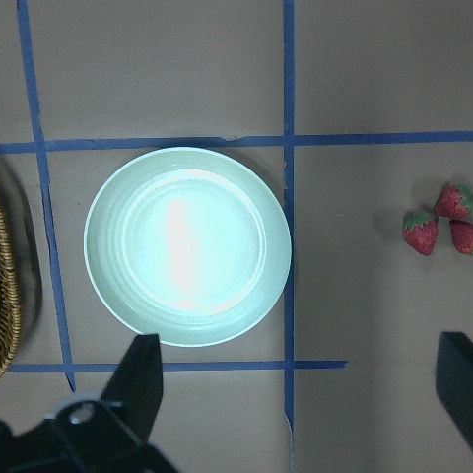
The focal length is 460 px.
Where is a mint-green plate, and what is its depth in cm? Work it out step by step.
Position in the image: (188, 236)
Edges: (84, 247), (290, 247)
Apparent size = 290 - 84 = 206 px
Actual size: about 19.8 cm
Depth = focal length * actual size / apparent size = 460 * 19.8 / 206 = 44.2 cm
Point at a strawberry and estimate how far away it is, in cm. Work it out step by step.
Position in the image: (420, 229)
Edges: (420, 213), (420, 252)
Apparent size = 252 - 213 = 39 px
Actual size: about 3.7 cm
Depth = focal length * actual size / apparent size = 460 * 3.7 / 39 = 43.6 cm
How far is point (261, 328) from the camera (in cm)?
48.8
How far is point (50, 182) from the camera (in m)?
0.450
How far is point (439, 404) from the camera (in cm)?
51.0
